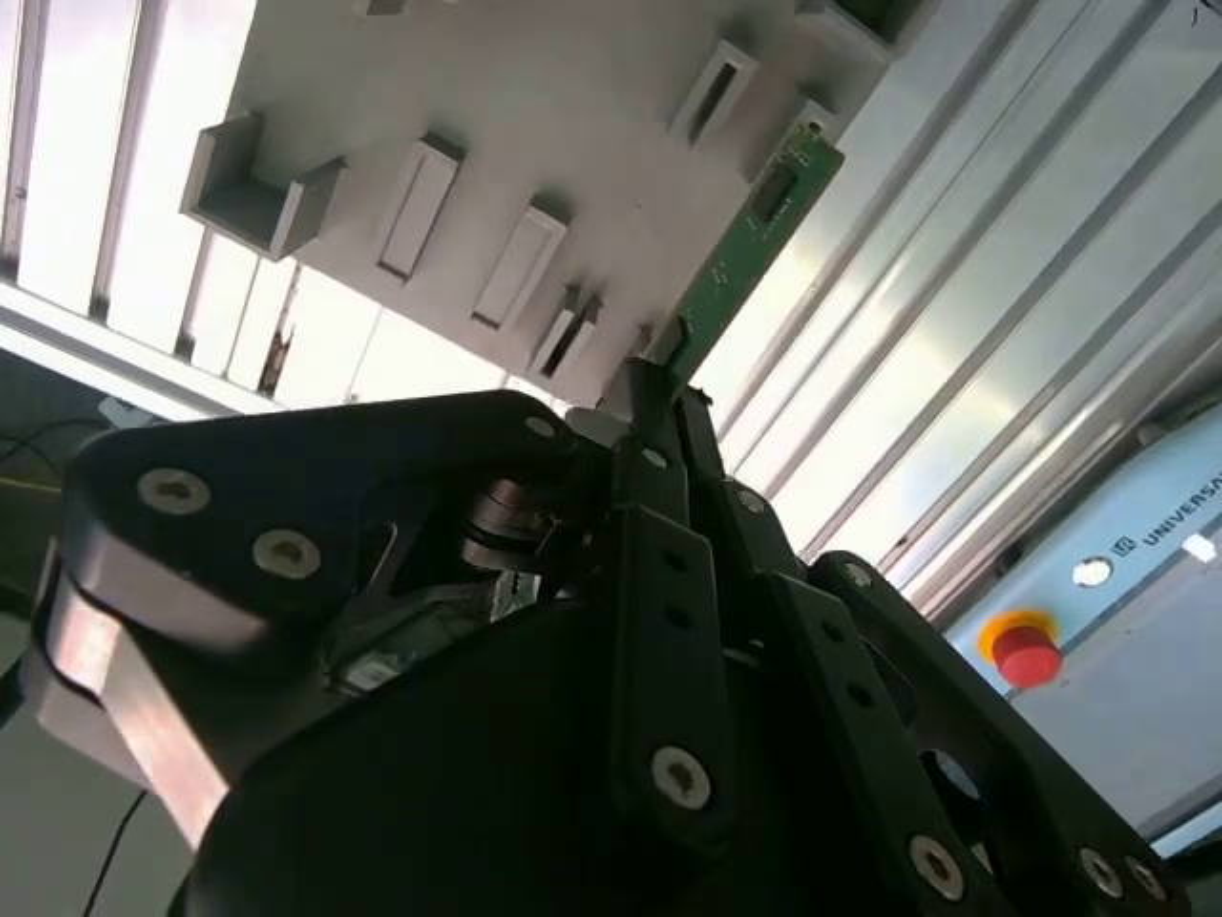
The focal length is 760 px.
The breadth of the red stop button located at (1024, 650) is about 2.7cm.
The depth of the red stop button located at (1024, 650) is 35.4cm.
